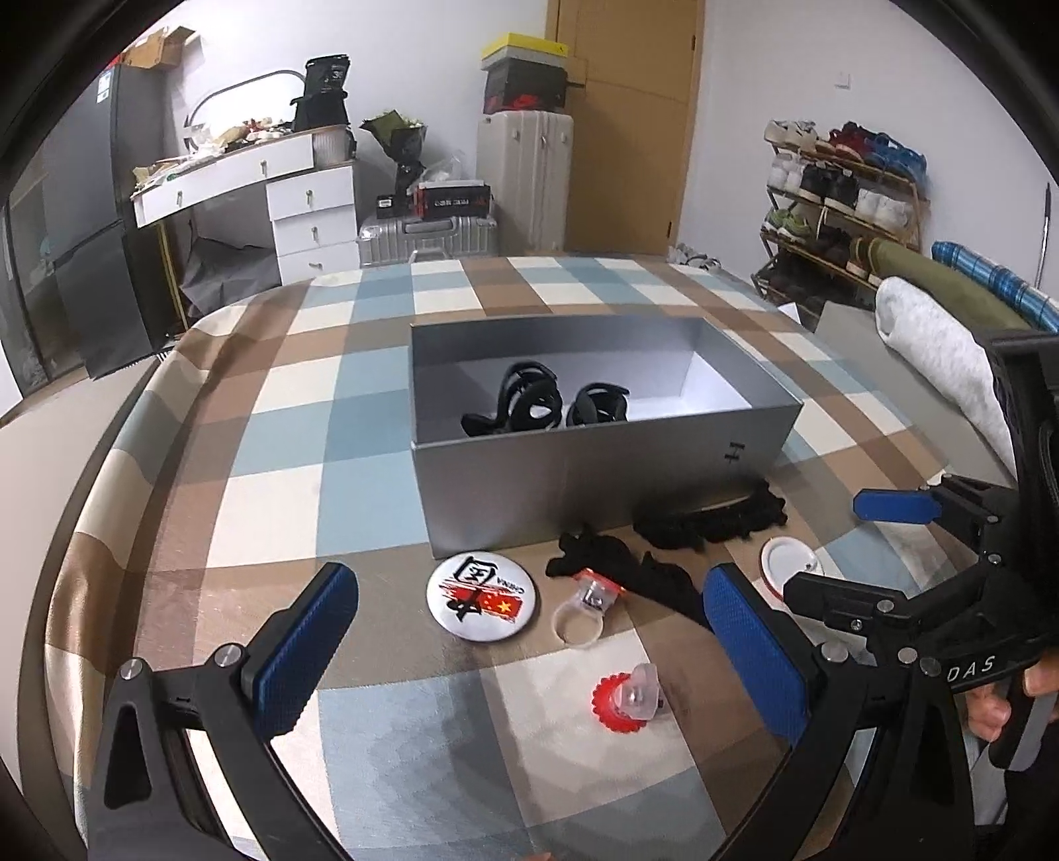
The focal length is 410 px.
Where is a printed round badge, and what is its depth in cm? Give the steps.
Pixel: (482, 595)
Edge pixels: (425, 597), (538, 597)
Size in the image = 538 - 425 = 113 px
True size: about 4.5 cm
Distance = focal length * true size / size in the image = 410 * 4.5 / 113 = 16.3 cm
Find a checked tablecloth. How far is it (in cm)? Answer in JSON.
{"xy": [318, 424], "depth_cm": 23.2}
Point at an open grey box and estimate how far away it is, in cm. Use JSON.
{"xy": [596, 464], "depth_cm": 15.4}
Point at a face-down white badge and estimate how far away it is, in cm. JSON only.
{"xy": [788, 563], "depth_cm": 17.3}
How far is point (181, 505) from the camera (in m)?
0.17
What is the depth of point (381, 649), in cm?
13.7
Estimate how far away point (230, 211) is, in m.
1.29
